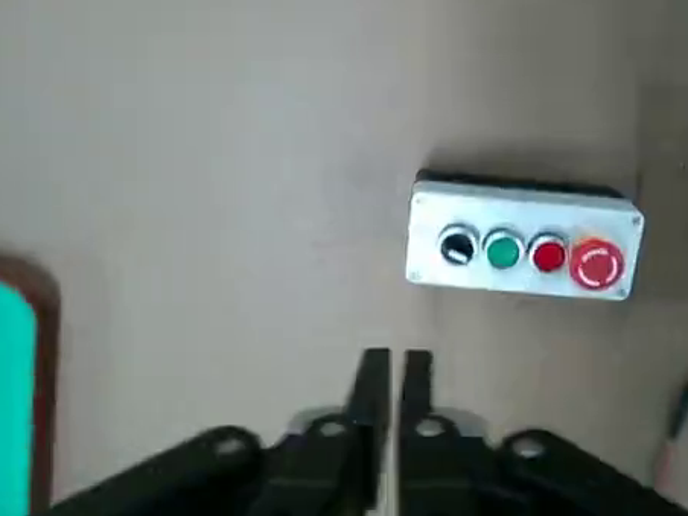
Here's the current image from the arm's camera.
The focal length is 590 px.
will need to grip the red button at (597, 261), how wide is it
Just about 36 millimeters.
